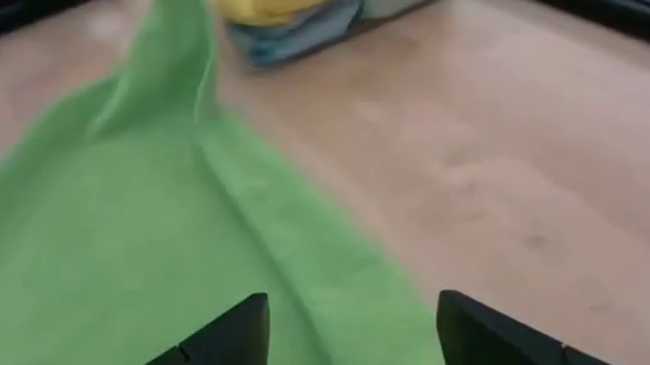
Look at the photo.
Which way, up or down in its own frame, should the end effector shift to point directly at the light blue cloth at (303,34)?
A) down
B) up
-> B
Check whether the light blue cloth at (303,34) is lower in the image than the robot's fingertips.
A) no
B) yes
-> A
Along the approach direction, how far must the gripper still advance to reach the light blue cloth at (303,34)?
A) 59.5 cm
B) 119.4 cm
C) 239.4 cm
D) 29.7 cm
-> D
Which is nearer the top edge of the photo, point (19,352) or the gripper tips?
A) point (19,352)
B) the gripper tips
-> B
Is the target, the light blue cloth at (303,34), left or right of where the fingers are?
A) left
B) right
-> A
